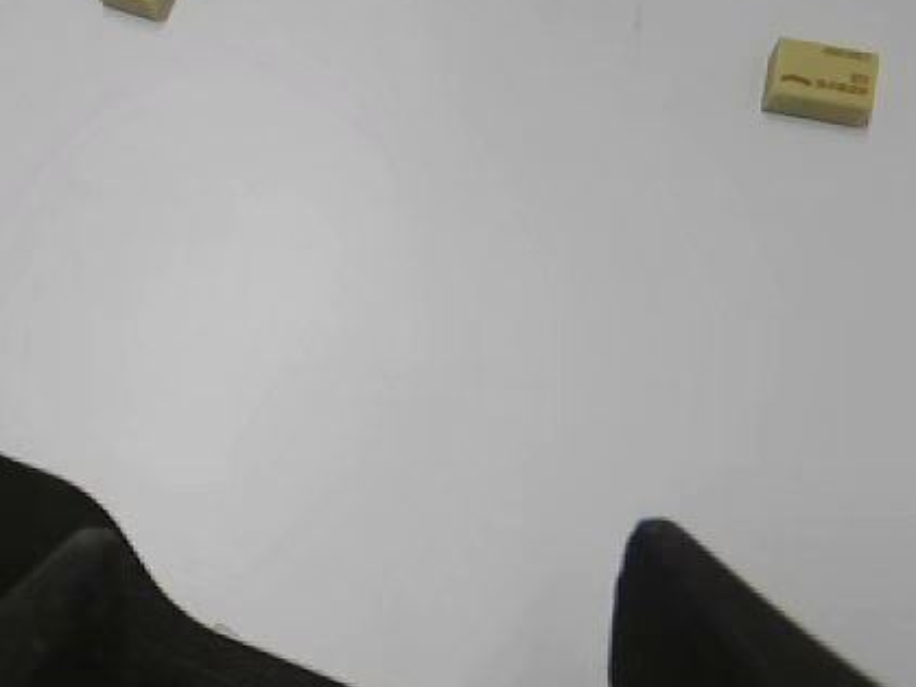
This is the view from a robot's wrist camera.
Q: Measuring sideways from the eraser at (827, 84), which edge of the frame, left or right, could a ruler reach in the shortest distance?
A: right
Q: Suppose the arm on whichever side of the frame is closer handles the eraser. Is that the right-side arm?
A: yes
